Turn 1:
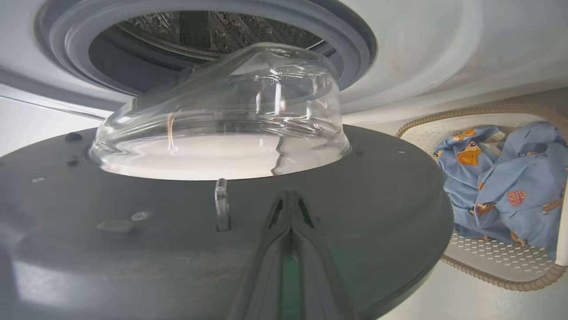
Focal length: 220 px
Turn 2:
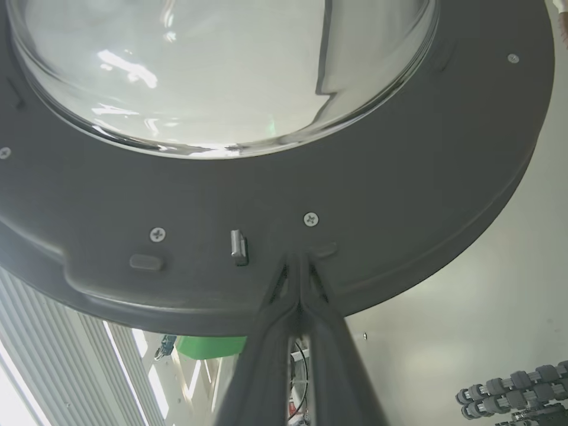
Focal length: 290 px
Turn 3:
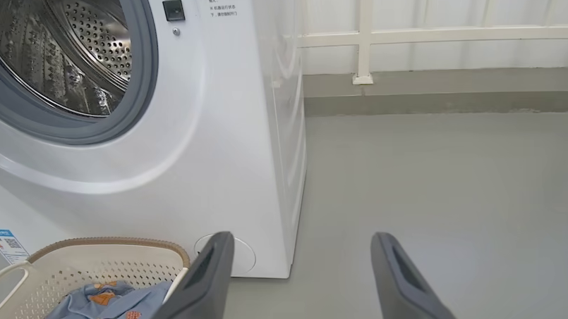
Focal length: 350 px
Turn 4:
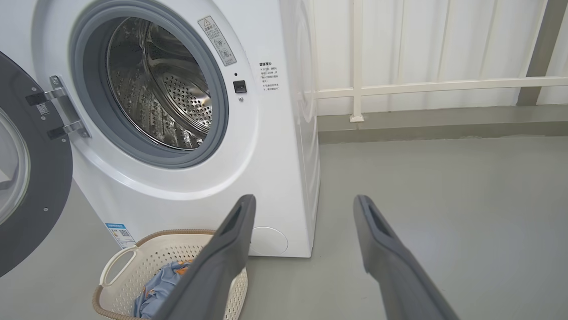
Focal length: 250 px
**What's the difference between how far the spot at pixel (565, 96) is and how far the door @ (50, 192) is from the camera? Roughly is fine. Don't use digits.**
sixty-two centimetres

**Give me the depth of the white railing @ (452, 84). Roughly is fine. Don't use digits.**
one hundred twelve centimetres

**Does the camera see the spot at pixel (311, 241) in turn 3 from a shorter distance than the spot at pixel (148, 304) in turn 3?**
no

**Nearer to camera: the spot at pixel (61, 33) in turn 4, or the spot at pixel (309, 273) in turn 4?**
the spot at pixel (61, 33) in turn 4

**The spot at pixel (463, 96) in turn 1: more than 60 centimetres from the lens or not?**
no

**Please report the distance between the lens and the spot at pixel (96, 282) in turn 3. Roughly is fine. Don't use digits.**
sixty centimetres

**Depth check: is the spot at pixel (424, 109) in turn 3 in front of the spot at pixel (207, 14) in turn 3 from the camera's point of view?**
no

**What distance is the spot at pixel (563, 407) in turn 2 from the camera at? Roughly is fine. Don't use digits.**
thirty-three centimetres

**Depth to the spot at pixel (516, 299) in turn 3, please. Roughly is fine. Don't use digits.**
fifty-five centimetres

